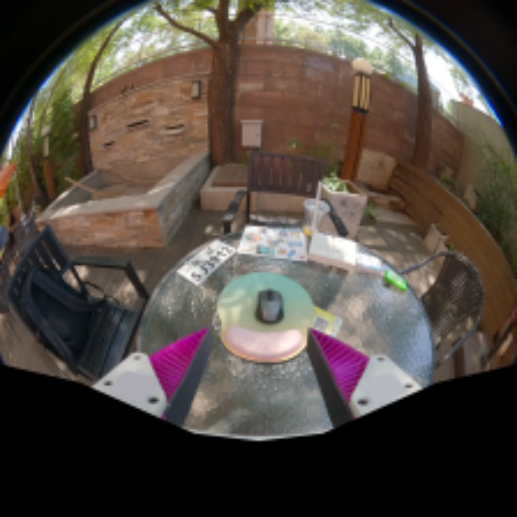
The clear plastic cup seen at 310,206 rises 11.2 cm from the work surface.
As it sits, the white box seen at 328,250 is 3.0 cm tall.
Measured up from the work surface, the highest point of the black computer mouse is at 4.0 cm.
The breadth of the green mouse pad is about 21.3 cm.
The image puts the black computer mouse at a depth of 42.4 cm.
